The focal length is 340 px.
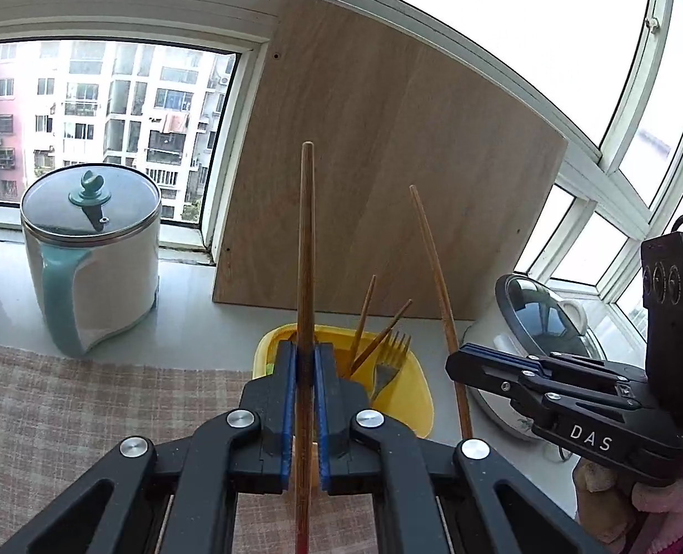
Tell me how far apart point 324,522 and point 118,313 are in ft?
1.02

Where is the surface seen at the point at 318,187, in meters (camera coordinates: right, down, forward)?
(-0.027, -0.111, 0.413)

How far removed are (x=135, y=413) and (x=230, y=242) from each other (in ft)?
0.78

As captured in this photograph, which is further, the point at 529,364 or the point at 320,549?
the point at 320,549

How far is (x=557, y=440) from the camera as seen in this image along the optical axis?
0.365 ft

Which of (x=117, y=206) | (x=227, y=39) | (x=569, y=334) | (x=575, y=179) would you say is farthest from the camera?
(x=575, y=179)

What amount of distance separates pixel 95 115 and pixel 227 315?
35.3 centimetres

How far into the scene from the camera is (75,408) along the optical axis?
25.0 centimetres

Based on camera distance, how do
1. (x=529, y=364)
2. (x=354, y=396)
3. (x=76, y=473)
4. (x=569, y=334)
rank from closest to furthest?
1. (x=354, y=396)
2. (x=529, y=364)
3. (x=76, y=473)
4. (x=569, y=334)

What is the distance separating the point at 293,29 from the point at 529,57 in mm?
494

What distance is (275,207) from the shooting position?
40.9 cm

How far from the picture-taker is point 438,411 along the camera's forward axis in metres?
0.45

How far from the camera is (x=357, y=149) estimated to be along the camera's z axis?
1.318 ft

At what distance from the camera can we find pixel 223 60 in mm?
370

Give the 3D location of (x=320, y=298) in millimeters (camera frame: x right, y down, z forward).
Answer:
(-31, 32, 508)

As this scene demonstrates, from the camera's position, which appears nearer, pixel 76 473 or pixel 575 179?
pixel 76 473

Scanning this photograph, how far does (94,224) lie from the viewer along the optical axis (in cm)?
25.8

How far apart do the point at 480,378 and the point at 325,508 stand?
0.23m

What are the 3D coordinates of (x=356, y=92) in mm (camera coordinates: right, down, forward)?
(22, -216, 361)

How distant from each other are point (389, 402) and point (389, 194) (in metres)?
0.27

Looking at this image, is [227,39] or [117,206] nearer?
[117,206]

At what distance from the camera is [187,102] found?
15.59 inches

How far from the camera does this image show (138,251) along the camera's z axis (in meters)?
0.30
